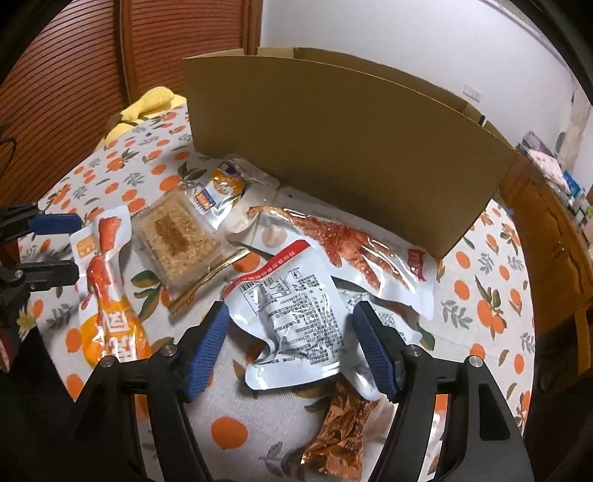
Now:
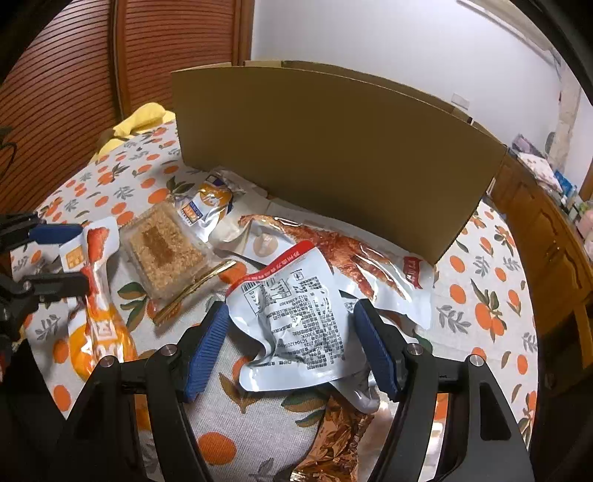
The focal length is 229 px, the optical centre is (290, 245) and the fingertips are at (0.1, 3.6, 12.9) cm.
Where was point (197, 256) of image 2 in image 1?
[211, 244]
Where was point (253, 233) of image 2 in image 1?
[262, 224]
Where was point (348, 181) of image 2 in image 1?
[358, 174]
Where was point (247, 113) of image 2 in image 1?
[261, 103]
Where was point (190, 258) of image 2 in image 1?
[204, 247]
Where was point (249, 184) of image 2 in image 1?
[261, 173]
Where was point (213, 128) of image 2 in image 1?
[226, 115]
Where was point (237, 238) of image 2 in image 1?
[246, 229]
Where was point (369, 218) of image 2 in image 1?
[376, 211]
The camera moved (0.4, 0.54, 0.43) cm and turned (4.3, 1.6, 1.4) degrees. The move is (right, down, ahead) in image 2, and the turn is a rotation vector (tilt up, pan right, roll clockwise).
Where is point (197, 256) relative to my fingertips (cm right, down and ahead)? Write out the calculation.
Same point in image 1: (211, 244)
Lens distortion: small
With the camera's turn undone = (211, 244) rotated by (-4.3, -1.6, -1.4) degrees = (204, 263)
Disparity in x = 204 - 197 = 7 px, too small to triangulate
Estimated depth ≈ 14.1 cm
Right of the camera ≈ -6.1 cm
Down from the camera ≈ 0.7 cm
Offset = (right, down, depth) - fingertips = (-6.1, 0.7, 14.1) - (0.1, 3.6, 12.9) = (-6.2, -2.9, 1.2) cm
Between the fingers? no
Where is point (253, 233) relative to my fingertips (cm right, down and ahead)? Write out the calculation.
Same point in image 1: (262, 224)
Lens distortion: small
With the camera's turn undone = (262, 224) rotated by (-4.3, -1.6, -1.4) degrees = (255, 242)
Disparity in y = 242 - 233 = 9 px, too small to triangulate
Estimated depth ≈ 17.2 cm
Right of the camera = (x - centre x) · depth / focal length = (253 - 290) · 17.2 / 229 = -2.8 cm
Down from the camera = (y - centre y) · depth / focal length = (233 - 245) · 17.2 / 229 = -0.9 cm
Offset = (right, down, depth) - fingertips = (-2.8, -0.9, 17.2) - (0.1, 3.6, 12.9) = (-2.9, -4.5, 4.3) cm
Between the fingers? no
